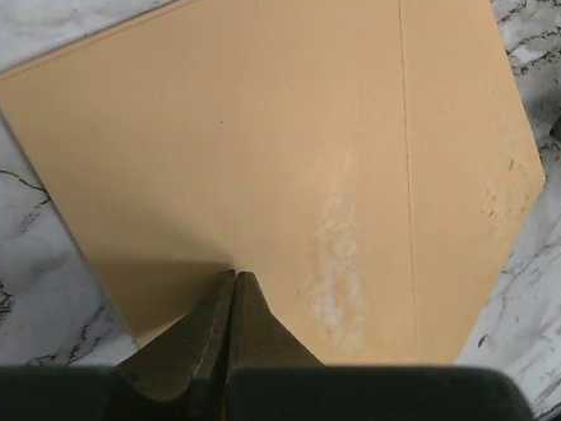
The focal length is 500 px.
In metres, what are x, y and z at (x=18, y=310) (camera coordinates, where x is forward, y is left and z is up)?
(0.116, 0.063, -0.024)

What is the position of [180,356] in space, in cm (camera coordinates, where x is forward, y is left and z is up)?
(8.3, 1.7, -2.5)

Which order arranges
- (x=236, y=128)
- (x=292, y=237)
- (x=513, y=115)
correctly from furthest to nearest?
(x=513, y=115) > (x=292, y=237) > (x=236, y=128)

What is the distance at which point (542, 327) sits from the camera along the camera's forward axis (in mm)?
360

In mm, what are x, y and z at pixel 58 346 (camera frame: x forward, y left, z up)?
(126, 58, -35)

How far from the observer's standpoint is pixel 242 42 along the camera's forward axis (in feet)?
0.40

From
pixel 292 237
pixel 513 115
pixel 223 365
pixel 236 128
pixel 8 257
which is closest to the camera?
pixel 223 365

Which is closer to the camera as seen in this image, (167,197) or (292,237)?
(167,197)

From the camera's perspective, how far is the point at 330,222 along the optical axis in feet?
0.54

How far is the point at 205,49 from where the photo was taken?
11.6 centimetres

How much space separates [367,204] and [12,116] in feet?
0.38

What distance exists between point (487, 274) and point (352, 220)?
0.12 metres

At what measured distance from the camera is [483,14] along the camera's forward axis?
0.17 meters

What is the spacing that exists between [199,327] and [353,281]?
0.10 m

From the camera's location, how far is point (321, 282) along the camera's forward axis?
0.578 ft

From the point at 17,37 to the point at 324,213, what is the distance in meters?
0.10

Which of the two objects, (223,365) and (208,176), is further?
(208,176)

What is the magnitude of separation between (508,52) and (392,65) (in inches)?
2.63

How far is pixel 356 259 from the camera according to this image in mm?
183

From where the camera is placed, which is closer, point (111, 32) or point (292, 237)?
point (111, 32)

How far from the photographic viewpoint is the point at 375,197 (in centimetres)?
17.4

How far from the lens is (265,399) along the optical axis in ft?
0.10

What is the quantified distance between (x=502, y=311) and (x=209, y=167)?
9.48 inches
